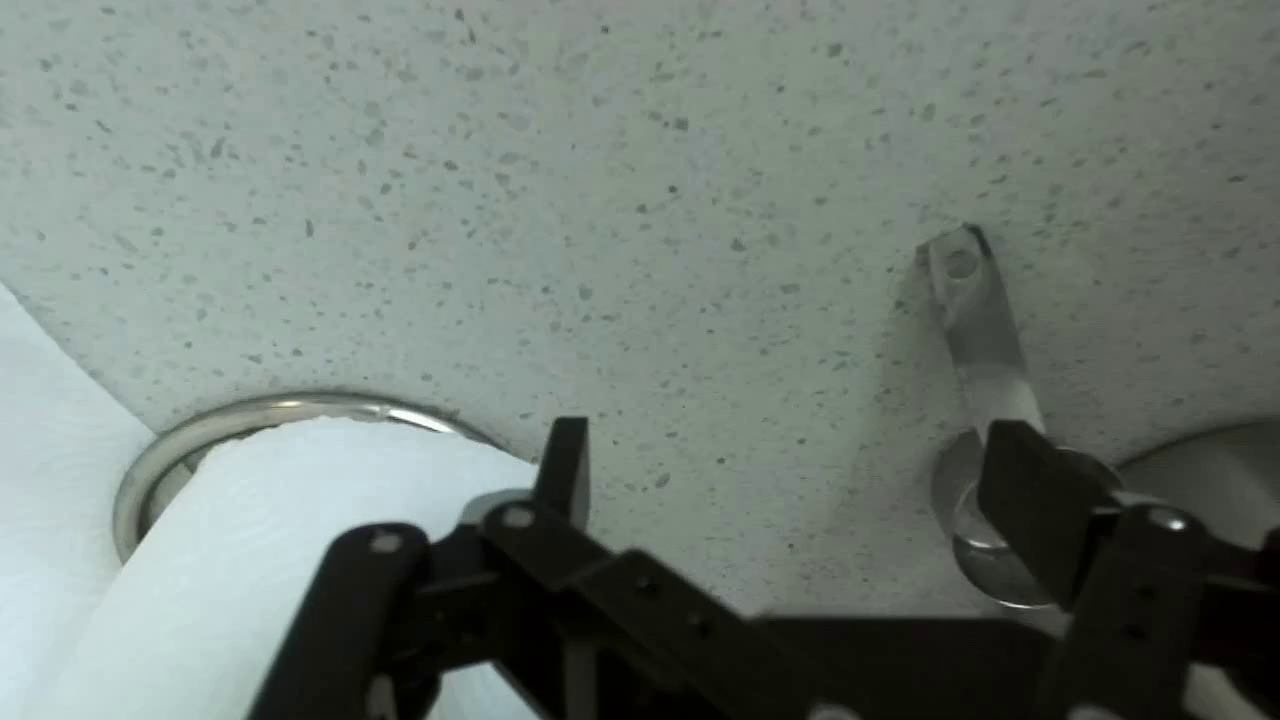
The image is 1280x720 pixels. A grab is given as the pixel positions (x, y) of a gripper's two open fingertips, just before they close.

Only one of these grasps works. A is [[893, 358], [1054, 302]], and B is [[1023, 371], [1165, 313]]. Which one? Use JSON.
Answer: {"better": "A", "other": "finger_hits_object"}

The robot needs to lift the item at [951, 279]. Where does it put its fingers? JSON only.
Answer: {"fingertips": [[901, 345], [1043, 295]]}

